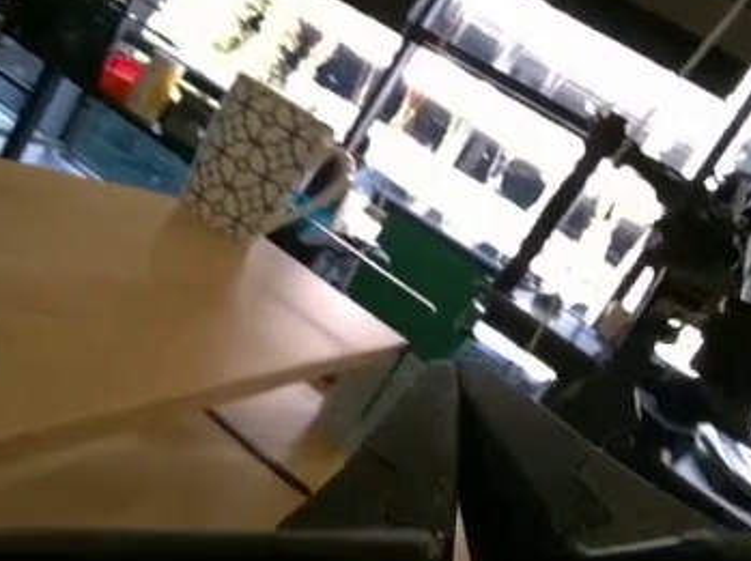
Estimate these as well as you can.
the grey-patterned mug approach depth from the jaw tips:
332 mm.
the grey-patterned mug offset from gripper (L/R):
Left: 85 mm.
